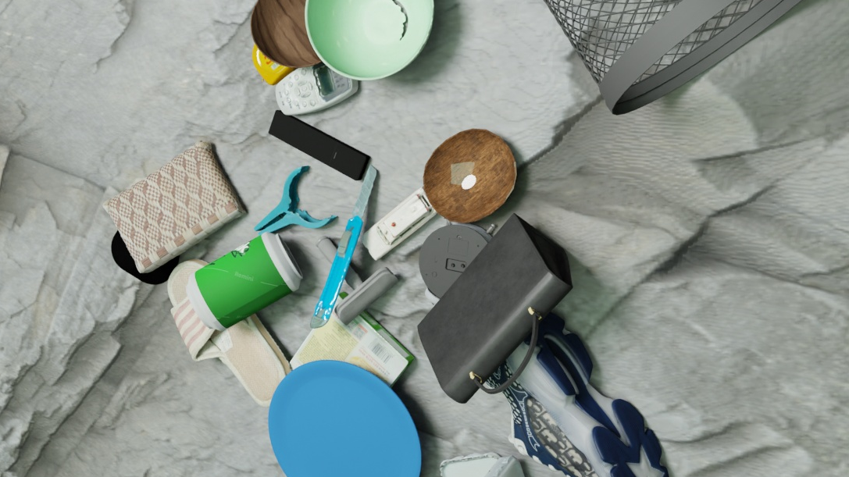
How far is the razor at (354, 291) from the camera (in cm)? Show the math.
Edges: (316, 243), (395, 284)
Real size across the line of sight: about 11.6 cm
Apparent size = sqrt((395 - 316)^2 + (284 - 243)^2) = 89 px
Focal length: about 720 px
Depth = focal length * real size / apparent size = 720 * 11.6 / 89 = 93.8 cm
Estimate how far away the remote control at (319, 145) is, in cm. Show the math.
Edges: (272, 120), (366, 170)
Real size across the line of sight: about 14.0 cm
Apparent size = sqrt((366 - 272)^2 + (170 - 120)^2) = 106 px
Depth = focal length * real size / apparent size = 720 * 14.0 / 106 = 95.1 cm
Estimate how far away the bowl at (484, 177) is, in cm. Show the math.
Edges: (423, 176), (516, 176)
Real size across the line of sight: about 10.9 cm
Apparent size = 516 - 423 = 93 px
Depth = focal length * real size / apparent size = 720 * 10.9 / 93 = 84.4 cm
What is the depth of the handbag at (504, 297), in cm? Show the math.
Edges: (554, 240), (434, 374)
Real size across the line of sight: about 18.3 cm
Apparent size = sqrt((554 - 434)^2 + (374 - 240)^2) = 180 px
Depth = focal length * real size / apparent size = 720 * 18.3 / 180 = 73.2 cm
